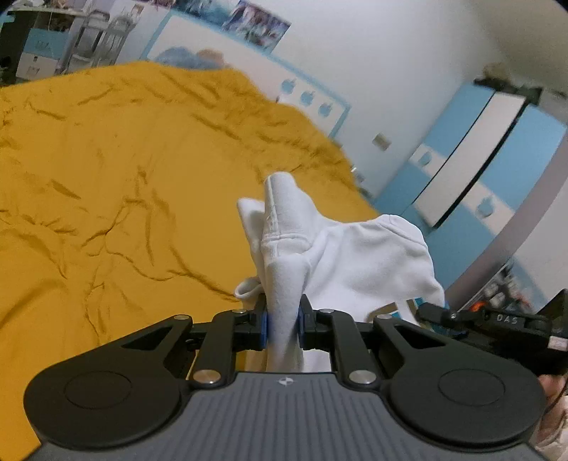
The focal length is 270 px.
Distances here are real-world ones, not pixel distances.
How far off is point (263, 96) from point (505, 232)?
181.4 centimetres

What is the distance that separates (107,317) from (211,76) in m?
1.414

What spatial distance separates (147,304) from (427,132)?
265.2cm

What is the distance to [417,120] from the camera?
6.764 ft

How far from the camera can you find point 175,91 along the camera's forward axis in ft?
3.223

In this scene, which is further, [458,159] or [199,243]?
[458,159]

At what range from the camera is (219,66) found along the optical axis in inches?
52.47

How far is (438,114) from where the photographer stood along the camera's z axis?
2.030 meters

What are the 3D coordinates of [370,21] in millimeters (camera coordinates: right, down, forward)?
(683, -1718, 1494)

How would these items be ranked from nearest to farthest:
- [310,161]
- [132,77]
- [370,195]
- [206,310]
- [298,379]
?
[298,379] → [206,310] → [132,77] → [310,161] → [370,195]

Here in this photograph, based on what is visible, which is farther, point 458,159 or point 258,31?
point 458,159

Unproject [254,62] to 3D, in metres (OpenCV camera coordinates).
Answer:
(-0.218, -1.267, 1.599)

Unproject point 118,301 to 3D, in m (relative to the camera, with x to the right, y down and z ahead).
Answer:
(-0.176, 0.068, 0.235)

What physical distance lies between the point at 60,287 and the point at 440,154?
2.519m

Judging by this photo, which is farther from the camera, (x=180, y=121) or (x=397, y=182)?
(x=397, y=182)

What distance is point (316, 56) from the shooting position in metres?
1.659

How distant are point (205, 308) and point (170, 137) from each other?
555 mm

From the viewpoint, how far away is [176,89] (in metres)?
0.996

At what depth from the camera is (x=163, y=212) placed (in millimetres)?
401

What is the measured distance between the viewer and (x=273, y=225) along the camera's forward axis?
0.158 m

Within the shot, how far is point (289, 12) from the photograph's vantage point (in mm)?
1427

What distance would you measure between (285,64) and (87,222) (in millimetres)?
1874

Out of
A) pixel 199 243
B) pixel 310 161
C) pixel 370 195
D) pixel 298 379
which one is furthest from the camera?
pixel 370 195
